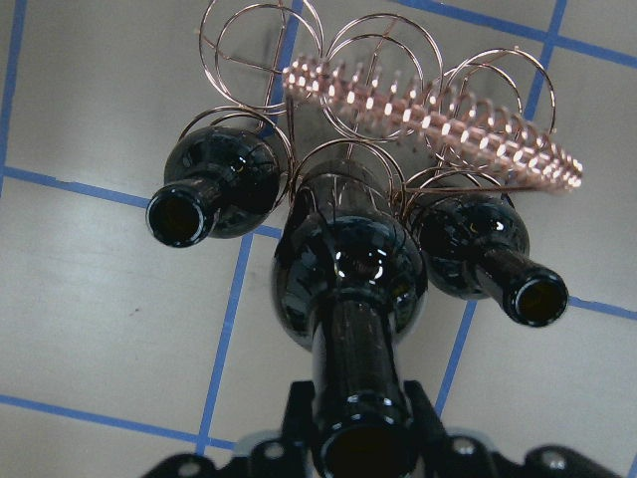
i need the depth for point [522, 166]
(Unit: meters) 0.129 m.
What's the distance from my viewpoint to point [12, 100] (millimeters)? 425 mm.
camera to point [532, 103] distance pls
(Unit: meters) 0.434 m.
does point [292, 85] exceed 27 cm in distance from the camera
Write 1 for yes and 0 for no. 0
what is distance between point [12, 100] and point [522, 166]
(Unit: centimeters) 46.4 cm.
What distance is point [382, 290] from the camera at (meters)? 0.182 m.
